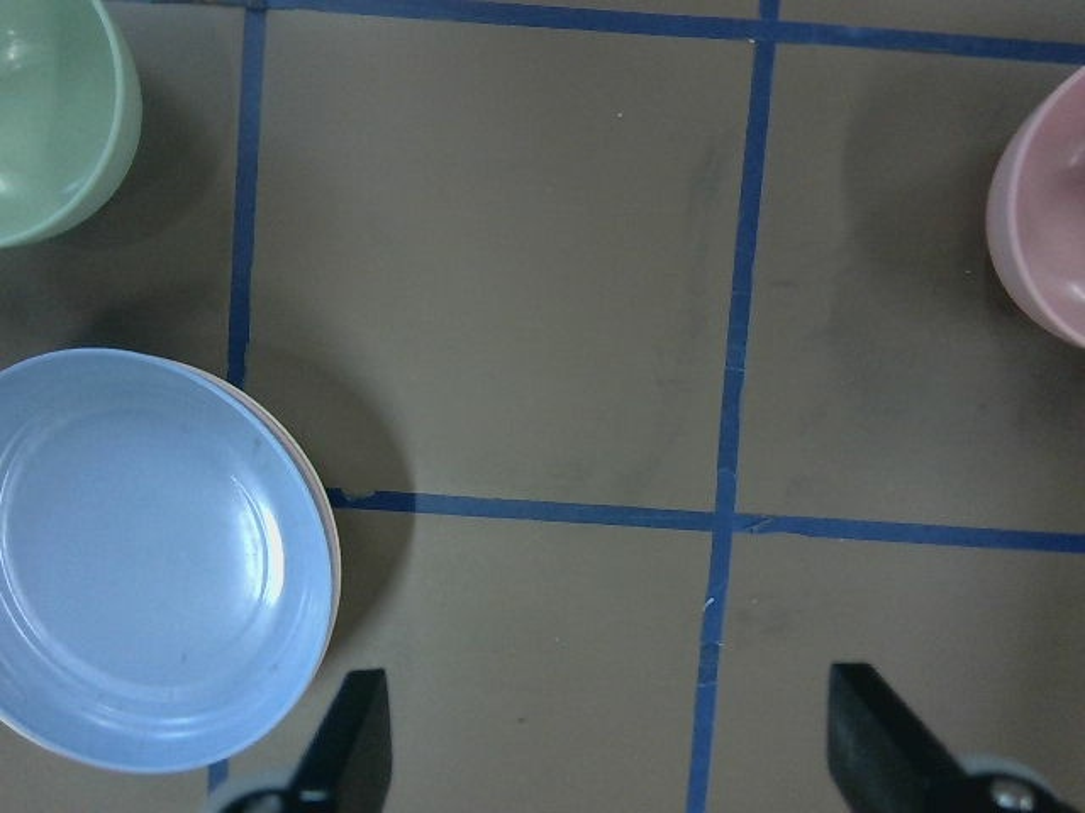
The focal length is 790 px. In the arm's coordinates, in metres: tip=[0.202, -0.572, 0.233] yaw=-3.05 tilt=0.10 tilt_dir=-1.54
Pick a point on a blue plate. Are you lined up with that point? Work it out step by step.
Blue plate: at (166, 551)
Going straight down, the gripper lands at: (569, 514)
Error right in the image: about -0.200 m
Error up in the image: about -0.013 m
Image right, in the arm's axes = (cos(yaw), sin(yaw)) = (cos(-3.05), sin(-3.05)) = (-0.996, -0.091)
Image up, in the arm's axes = (-sin(yaw), cos(yaw)) = (0.091, -0.996)
Move = error right * image right + error up * image up = -0.200 * (-0.996, -0.091) + (-0.013) * (0.091, -0.996) = (0.198, 0.031) m
Goal = tip + move = (0.202, -0.572) + (0.198, 0.031) = (0.400, -0.541) m
Distance to move = sqrt(0.198^2 + 0.031^2) = 0.200 m
Lined up (within 0.02 m)? 0.200 >= 0.02, so no
